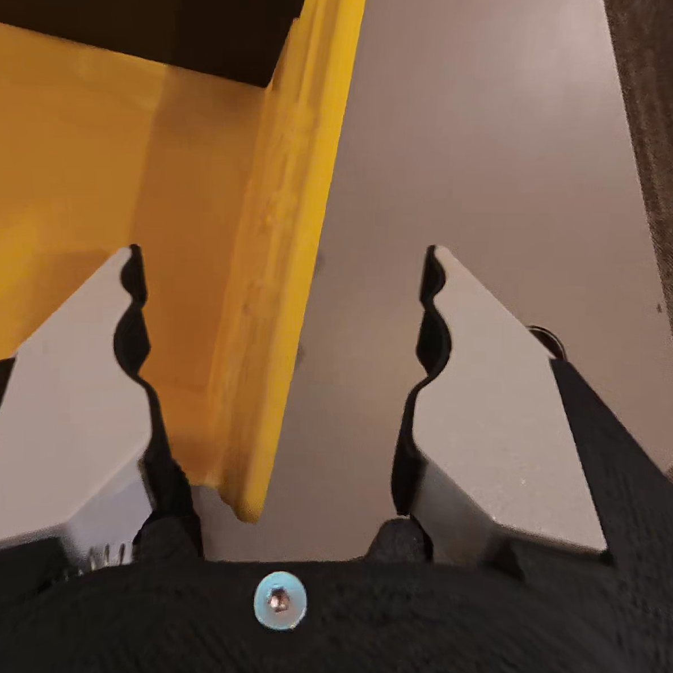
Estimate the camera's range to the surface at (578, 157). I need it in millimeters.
Looks like 227 millimeters.
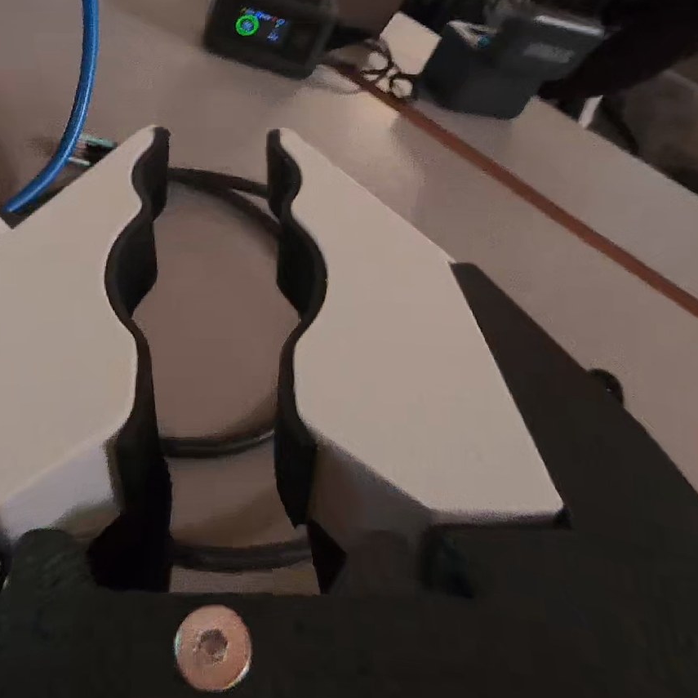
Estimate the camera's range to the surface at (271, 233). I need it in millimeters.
Looks like 301 millimeters.
